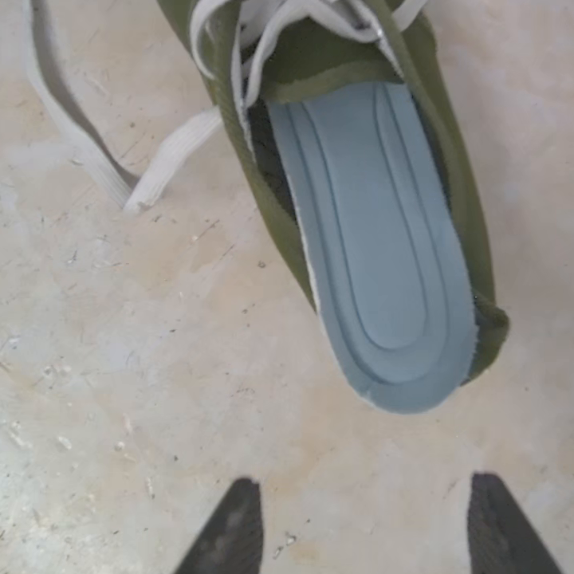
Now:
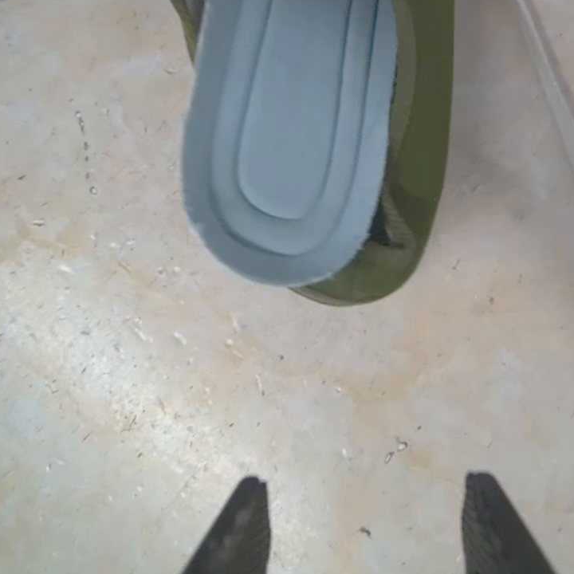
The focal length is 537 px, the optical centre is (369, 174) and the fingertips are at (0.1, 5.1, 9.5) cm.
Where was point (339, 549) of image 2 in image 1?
out of view
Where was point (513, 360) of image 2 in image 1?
[395, 451]
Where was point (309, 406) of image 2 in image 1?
[201, 507]
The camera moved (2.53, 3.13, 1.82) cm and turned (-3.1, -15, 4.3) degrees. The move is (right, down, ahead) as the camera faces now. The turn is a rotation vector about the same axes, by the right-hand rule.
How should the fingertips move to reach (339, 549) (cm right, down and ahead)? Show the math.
Match in image 1: out of view, so can't triangulate
Depth by eye ≈ 22.6 cm
Right of the camera ≈ -1.3 cm
Down from the camera ≈ 14.7 cm
Offset = (right, down, depth) − fingertips = (-1.3, 14.7, 22.6) − (0.1, 5.1, 9.5) = (-1.4, 9.6, 13.1) cm
If I closed now, would that point be between the fingertips? no
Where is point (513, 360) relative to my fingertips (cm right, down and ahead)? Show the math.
Match in image 1: (395, 451)
Lens distortion: small, but non-square pixels can throw off triangulation
Depth by eye ≈ 22.8 cm
Right of the camera ≈ 6.1 cm
Down from the camera ≈ 7.3 cm
Offset = (right, down, depth) − fingertips = (6.1, 7.3, 22.8) − (0.1, 5.1, 9.5) = (6.0, 2.2, 13.3) cm
If I closed now, would that point be between the fingertips? no
